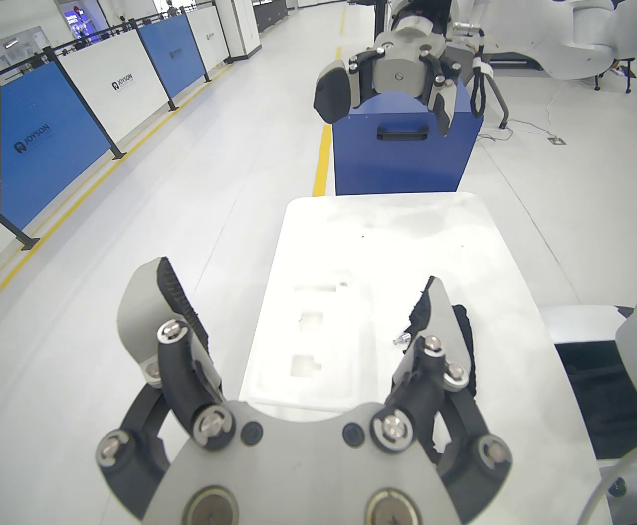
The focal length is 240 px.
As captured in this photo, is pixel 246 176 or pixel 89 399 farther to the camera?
pixel 246 176

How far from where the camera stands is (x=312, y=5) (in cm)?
603.6

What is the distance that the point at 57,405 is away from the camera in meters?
1.065

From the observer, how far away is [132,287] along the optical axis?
0.090 m

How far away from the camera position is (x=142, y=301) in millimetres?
84

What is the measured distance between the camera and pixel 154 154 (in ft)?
8.587

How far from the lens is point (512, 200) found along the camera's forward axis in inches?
59.61

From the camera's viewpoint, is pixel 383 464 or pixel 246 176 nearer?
pixel 383 464

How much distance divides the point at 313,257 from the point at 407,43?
0.468m

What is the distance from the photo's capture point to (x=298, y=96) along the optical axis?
119.49 inches

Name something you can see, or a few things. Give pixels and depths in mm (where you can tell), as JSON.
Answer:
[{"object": "chain", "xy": [465, 327]}, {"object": "blue box", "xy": [402, 148], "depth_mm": 702}]

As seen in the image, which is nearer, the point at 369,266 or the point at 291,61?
the point at 369,266

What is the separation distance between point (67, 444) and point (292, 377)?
1315mm

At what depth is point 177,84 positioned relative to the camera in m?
3.569

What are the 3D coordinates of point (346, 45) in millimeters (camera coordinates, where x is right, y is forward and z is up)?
(787, 4255, 4160)

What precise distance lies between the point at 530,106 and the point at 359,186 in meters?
2.917

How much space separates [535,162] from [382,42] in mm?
2314

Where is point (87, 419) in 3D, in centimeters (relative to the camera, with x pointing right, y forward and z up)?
(-100.9, 101.5, -71.1)
